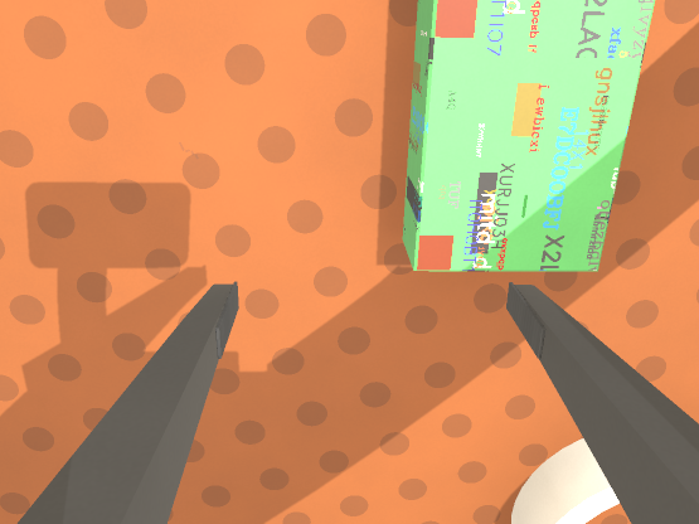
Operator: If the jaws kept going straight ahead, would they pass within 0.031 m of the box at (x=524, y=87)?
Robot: No.
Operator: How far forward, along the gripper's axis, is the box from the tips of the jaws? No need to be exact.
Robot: 0.03 m.
